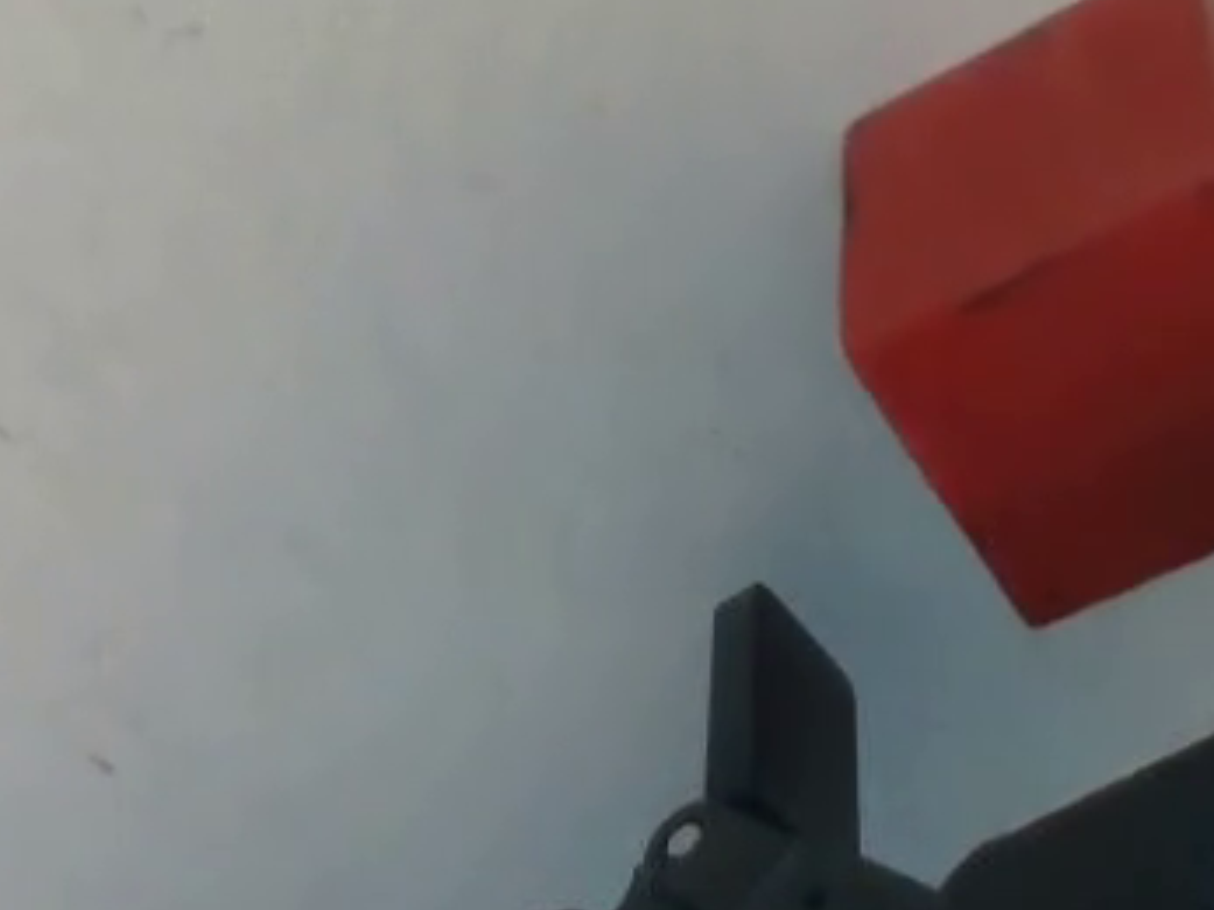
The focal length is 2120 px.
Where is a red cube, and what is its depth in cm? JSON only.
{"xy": [1089, 295], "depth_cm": 23.5}
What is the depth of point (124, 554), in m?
0.326
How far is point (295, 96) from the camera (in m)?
0.271
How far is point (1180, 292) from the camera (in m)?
0.235
